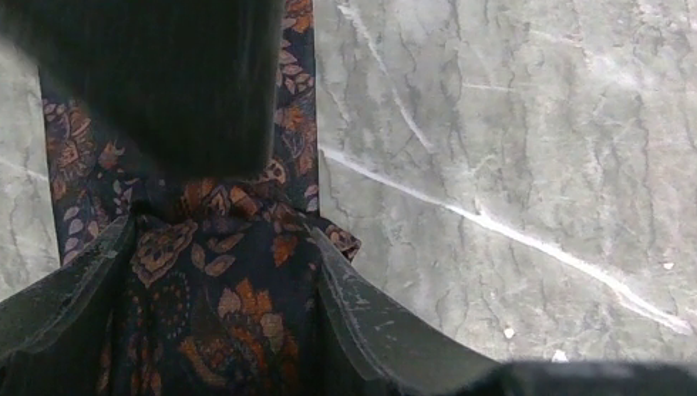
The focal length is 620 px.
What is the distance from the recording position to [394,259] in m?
0.164

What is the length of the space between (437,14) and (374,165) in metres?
0.045

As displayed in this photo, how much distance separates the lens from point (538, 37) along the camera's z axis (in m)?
0.174

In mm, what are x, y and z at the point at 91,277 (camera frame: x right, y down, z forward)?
(-43, 13, 98)

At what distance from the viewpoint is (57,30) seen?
2.22 inches

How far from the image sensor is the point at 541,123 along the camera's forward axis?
0.563 feet

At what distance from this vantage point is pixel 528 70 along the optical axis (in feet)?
0.566

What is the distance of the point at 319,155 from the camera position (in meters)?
0.165

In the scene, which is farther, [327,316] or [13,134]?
[13,134]

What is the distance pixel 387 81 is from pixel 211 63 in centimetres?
10.9

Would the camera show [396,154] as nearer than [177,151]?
No

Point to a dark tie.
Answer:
[218,304]

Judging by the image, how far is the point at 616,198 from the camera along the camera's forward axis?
6.77 inches

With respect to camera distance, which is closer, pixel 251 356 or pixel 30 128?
pixel 251 356

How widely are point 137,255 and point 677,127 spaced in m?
0.143

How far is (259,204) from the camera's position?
0.477ft

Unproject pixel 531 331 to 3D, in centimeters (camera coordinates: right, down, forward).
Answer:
(4.5, 3.3, 16.6)
